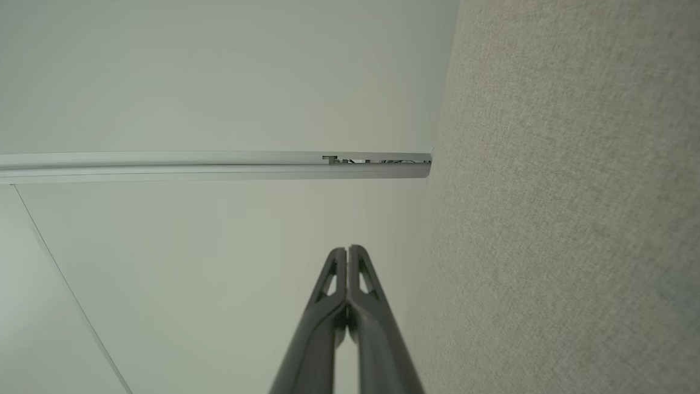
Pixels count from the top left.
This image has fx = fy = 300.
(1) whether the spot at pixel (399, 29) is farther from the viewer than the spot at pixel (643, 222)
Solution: Yep.
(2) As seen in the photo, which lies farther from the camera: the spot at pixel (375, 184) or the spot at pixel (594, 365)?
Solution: The spot at pixel (375, 184).
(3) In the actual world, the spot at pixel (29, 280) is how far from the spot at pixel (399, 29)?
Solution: Approx. 115.5 cm.
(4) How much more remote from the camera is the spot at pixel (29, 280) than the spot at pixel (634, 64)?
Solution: Approx. 62.8 cm.
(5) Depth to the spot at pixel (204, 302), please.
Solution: Approx. 83.4 cm.
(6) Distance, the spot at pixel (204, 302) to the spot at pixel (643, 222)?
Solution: Approx. 94.5 cm.
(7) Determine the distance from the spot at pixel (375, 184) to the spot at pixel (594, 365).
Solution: Approx. 62.6 cm.
